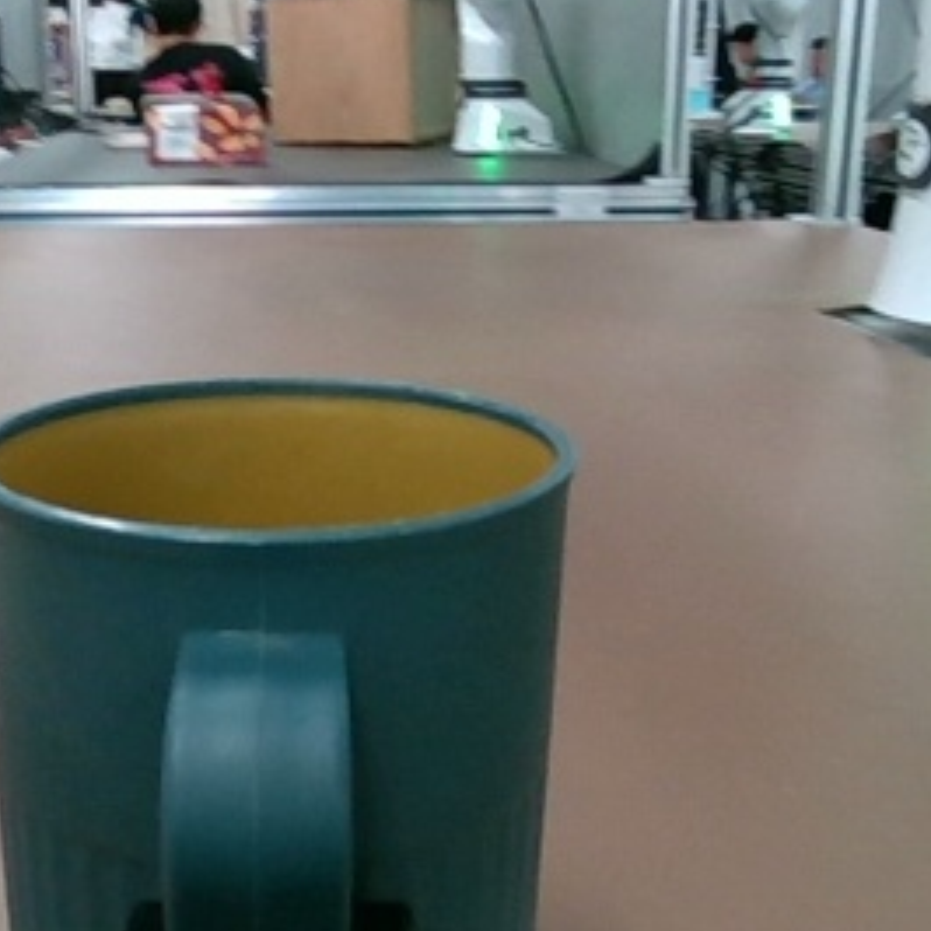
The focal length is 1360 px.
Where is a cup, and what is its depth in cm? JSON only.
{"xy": [267, 596], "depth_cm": 14.1}
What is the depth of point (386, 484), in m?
0.21
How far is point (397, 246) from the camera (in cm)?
136.4
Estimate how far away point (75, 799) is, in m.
0.15
